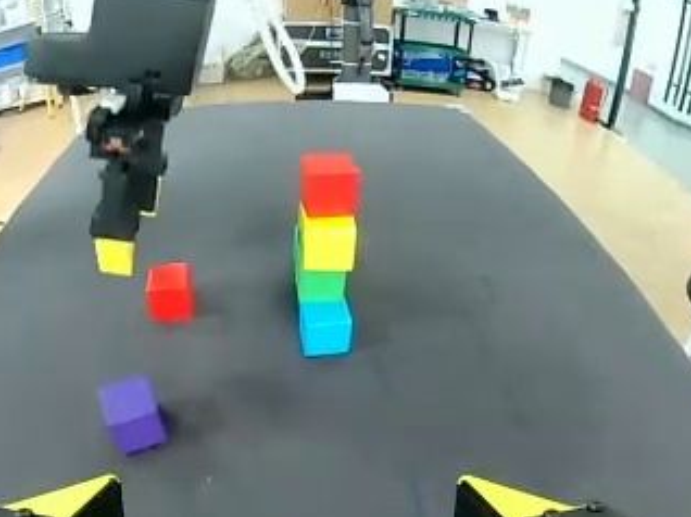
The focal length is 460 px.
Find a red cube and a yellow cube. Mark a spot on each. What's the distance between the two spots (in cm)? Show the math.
Red cube: pixel (327, 170), depth ~ 25.4 cm
Yellow cube: pixel (331, 235), depth ~ 26.4 cm
Gap in the image plane ~ 3.7 cm
Depth gap = 26.4 - 25.4 = 1.0 cm
Total distance = sqrt(gap in the image plane**2 + depth gap**2) = sqrt(3.7**2 + 1.0**2) = 3.8 cm
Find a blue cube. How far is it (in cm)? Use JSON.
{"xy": [327, 322], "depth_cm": 29.3}
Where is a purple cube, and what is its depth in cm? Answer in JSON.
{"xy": [129, 402], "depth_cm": 23.9}
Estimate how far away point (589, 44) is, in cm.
337.4
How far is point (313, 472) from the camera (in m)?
0.246
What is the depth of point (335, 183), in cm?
25.3
